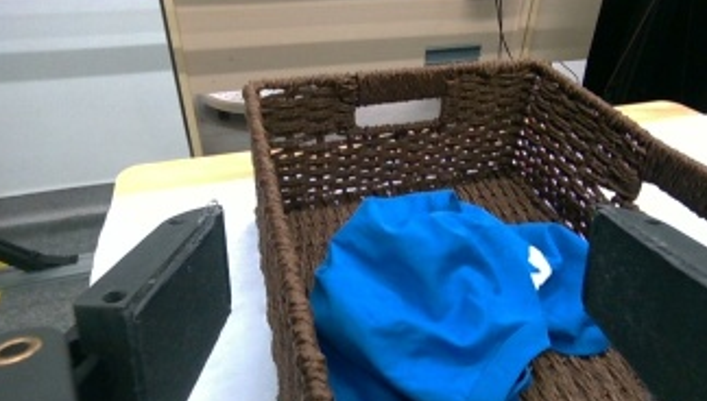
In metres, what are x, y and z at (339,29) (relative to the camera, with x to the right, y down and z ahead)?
(-0.044, -0.531, 1.472)

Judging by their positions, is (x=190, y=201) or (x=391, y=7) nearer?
(x=190, y=201)

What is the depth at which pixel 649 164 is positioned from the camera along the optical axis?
0.314 meters

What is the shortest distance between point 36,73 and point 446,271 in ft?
4.515

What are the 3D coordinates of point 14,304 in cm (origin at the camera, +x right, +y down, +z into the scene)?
(-84.1, 25.7, 117.1)

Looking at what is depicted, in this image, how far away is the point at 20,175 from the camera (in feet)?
4.521

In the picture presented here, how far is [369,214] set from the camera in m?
0.293

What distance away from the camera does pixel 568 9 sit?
166.3 centimetres

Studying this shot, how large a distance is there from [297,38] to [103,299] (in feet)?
4.863

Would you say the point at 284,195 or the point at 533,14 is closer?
the point at 284,195

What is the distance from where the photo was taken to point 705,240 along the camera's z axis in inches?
15.83

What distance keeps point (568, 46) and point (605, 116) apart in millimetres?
1608

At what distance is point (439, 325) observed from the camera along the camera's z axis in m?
0.263

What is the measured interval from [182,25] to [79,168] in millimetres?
531

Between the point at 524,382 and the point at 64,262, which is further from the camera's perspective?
the point at 64,262

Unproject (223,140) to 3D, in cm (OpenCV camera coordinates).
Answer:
(-51.0, -23.6, 186.9)

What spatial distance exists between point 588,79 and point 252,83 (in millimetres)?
1482

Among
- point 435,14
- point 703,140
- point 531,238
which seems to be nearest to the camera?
point 531,238

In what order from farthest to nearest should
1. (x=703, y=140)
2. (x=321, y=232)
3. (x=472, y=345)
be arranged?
(x=703, y=140)
(x=321, y=232)
(x=472, y=345)

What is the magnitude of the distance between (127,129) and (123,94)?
107 millimetres

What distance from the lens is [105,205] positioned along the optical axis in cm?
148.5

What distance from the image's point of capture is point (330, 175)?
41.8 cm

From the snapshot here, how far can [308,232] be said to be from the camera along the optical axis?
0.390 meters
